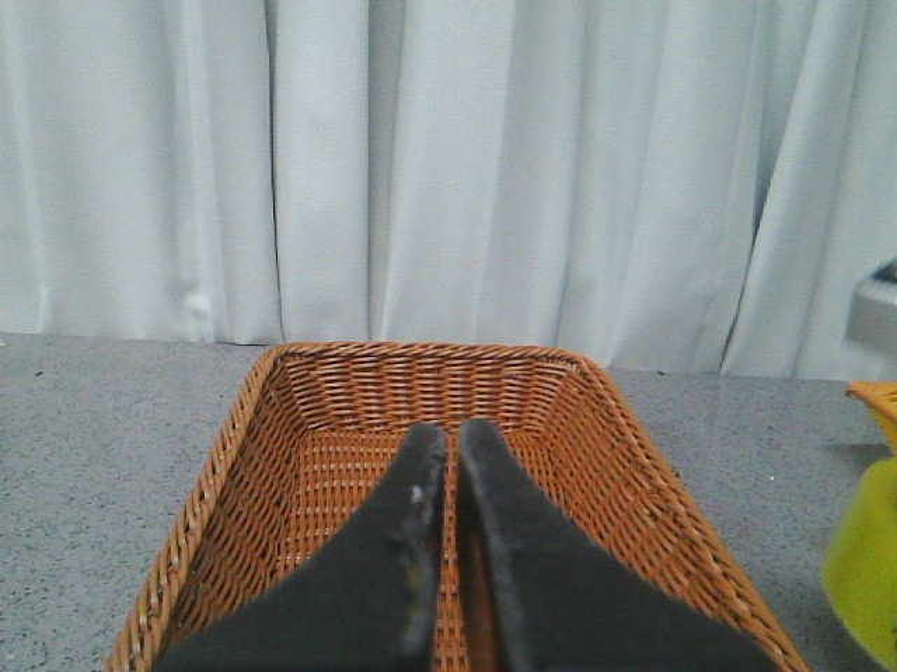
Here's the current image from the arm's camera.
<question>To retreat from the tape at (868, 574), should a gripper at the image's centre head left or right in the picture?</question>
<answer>left</answer>
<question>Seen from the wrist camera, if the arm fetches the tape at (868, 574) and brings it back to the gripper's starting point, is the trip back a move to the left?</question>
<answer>yes</answer>
